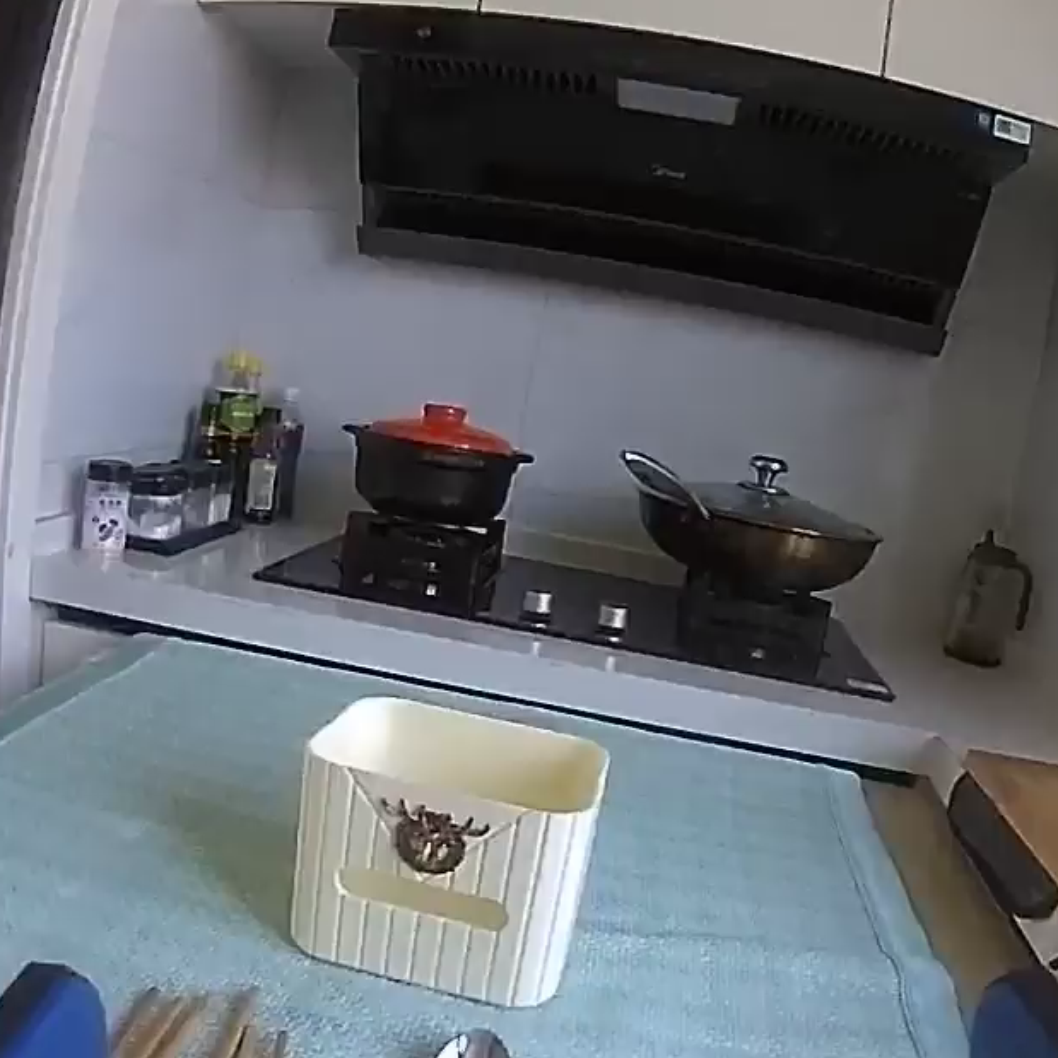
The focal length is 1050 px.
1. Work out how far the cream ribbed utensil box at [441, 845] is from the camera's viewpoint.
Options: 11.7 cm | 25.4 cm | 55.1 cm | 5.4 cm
55.1 cm
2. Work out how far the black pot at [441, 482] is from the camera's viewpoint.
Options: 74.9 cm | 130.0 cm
130.0 cm
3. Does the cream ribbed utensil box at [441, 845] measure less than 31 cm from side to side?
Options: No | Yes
Yes
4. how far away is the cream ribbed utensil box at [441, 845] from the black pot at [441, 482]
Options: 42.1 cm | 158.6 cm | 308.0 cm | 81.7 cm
81.7 cm
